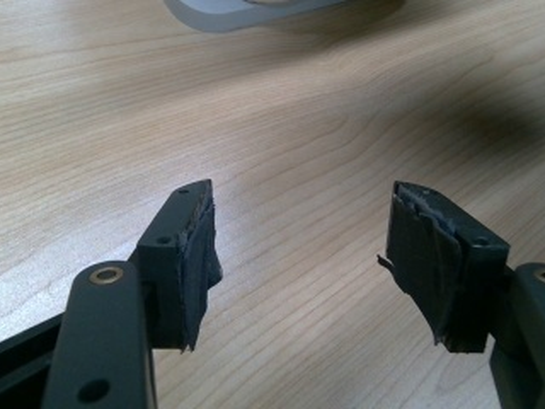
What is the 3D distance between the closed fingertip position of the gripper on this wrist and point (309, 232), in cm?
6.1

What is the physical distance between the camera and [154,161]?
16.3 centimetres

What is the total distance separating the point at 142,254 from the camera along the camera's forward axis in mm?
72

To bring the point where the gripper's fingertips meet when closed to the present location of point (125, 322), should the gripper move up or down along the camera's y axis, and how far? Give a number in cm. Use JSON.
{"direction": "down", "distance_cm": 1.7}

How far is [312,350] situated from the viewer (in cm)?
15.0

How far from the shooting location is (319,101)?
20.7cm

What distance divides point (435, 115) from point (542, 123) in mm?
94

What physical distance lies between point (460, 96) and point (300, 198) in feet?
0.49

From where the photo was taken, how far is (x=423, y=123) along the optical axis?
0.739 feet

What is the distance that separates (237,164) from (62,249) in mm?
82

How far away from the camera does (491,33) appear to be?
293 millimetres

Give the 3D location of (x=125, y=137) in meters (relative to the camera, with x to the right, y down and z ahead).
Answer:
(-0.066, -0.030, 0.164)

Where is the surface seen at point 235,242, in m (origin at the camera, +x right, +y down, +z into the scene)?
(-0.016, 0.016, 0.159)

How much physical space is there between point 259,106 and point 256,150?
0.03 meters

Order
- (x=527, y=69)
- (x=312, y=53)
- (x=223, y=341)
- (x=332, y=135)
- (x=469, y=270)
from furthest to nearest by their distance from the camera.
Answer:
(x=527, y=69)
(x=312, y=53)
(x=332, y=135)
(x=223, y=341)
(x=469, y=270)

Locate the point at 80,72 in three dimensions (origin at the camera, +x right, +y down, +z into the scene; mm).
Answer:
(-90, -62, 171)

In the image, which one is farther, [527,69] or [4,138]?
[527,69]

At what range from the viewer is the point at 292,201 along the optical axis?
17.6 cm

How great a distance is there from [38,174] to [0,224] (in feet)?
0.08

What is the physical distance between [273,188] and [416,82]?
0.13 m

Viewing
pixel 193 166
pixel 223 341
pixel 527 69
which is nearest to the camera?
pixel 223 341

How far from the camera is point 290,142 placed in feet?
0.62

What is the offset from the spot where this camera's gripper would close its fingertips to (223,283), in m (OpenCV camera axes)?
(-0.028, 0.030, 0.038)

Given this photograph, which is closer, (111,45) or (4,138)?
(4,138)

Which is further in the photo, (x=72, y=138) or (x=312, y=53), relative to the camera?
(x=312, y=53)

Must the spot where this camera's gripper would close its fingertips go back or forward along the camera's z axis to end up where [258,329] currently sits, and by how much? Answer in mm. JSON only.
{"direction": "forward", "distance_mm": 35}

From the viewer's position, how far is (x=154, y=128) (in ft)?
0.56
